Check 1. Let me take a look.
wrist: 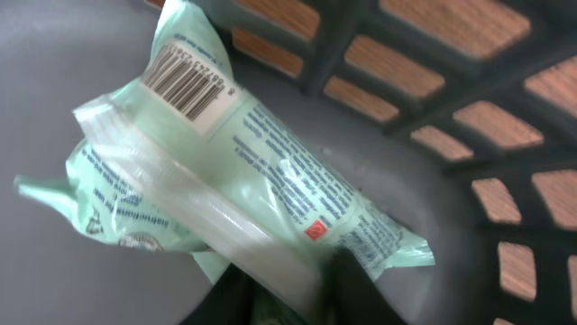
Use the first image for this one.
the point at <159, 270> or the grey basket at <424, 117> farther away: The point at <159, 270>
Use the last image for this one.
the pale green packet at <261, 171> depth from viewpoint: 73 mm
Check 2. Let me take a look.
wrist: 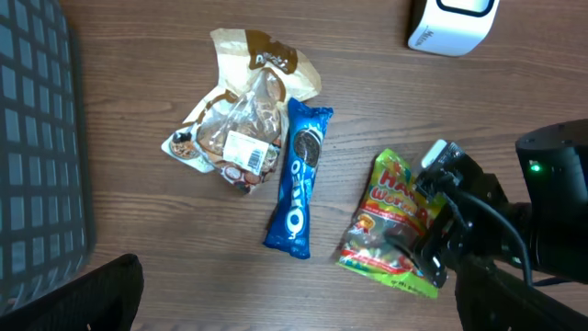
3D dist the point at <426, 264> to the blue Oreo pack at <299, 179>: 165 mm
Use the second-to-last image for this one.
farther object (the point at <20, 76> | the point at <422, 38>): The point at <20, 76>
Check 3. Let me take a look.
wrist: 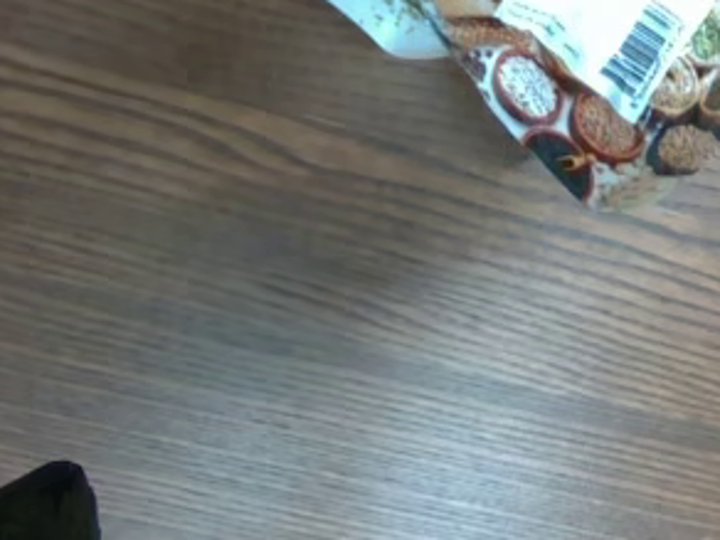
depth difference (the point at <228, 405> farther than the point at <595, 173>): 90 mm
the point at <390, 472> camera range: 296 mm
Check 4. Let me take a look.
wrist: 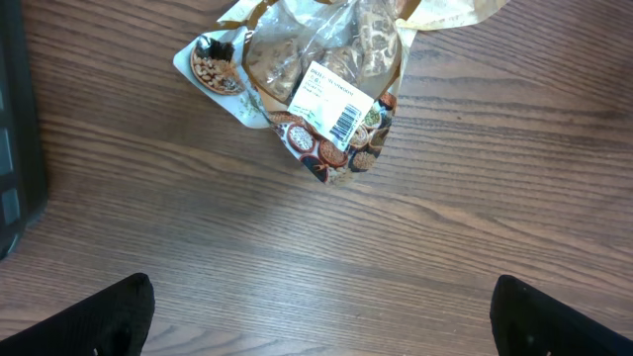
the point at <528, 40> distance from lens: 259 mm
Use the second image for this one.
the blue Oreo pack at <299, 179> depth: 363 mm
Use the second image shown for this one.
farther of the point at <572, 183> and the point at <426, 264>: The point at <426, 264>
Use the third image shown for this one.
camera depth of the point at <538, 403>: 282 mm
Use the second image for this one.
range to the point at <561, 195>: 214 mm
